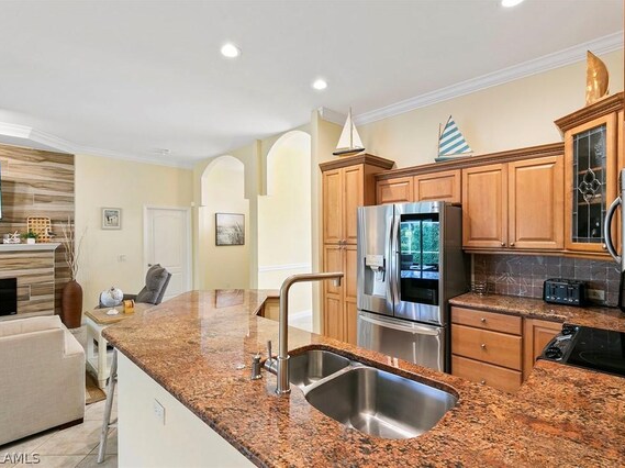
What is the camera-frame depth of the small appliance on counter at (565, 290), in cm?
244.7
